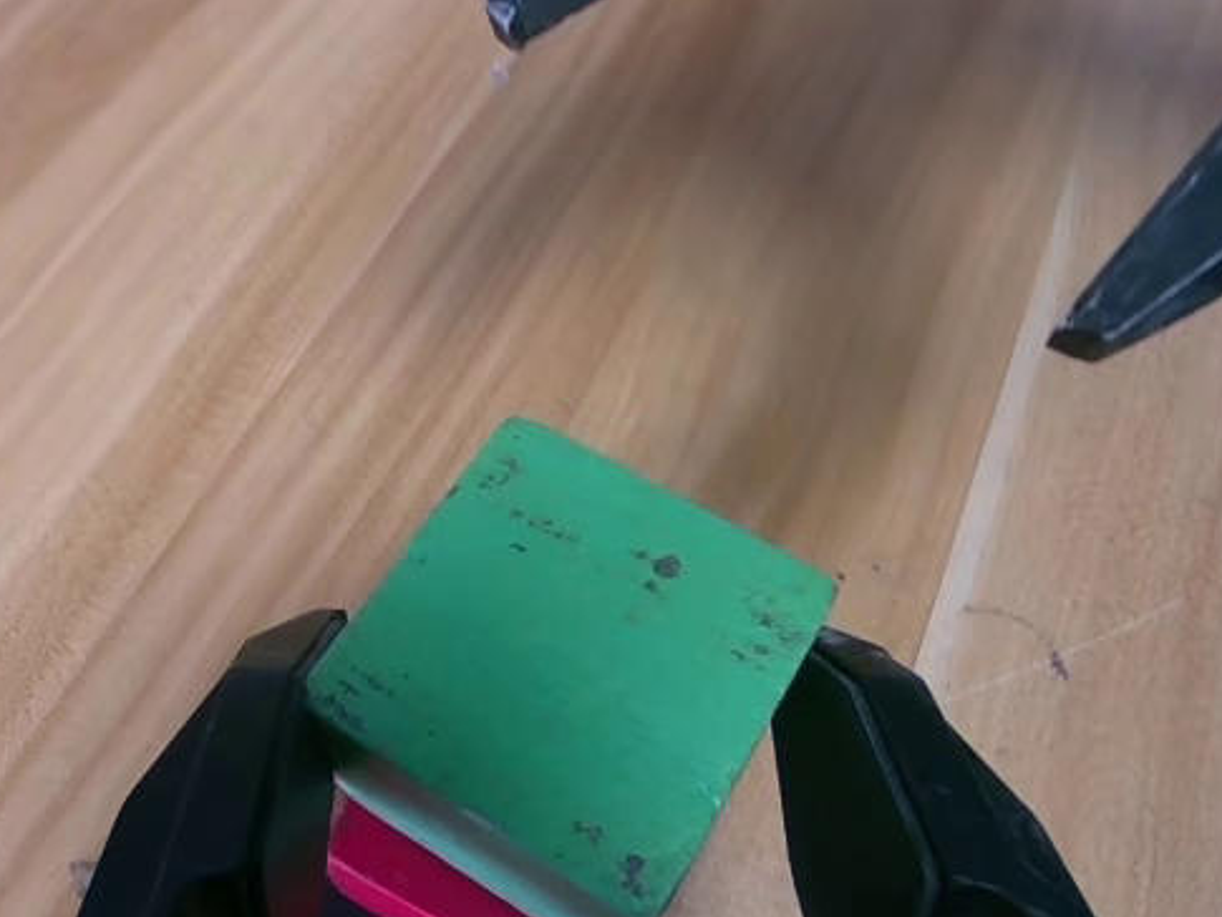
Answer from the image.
To drag the red block at pixel [379, 870] toward the middle of the image, which side of it do you hold, right or left?
right
Suppose two copies of the red block at pixel [379, 870] slid sideways at the same speed in opposite directions. Which way, right or left, is the one that exits the photo first going?
left
A scan reads the image's pixels row by row starting from the bottom. Which does it reach first, the green block at pixel [558, 681] or the red block at pixel [379, 870]?
the red block
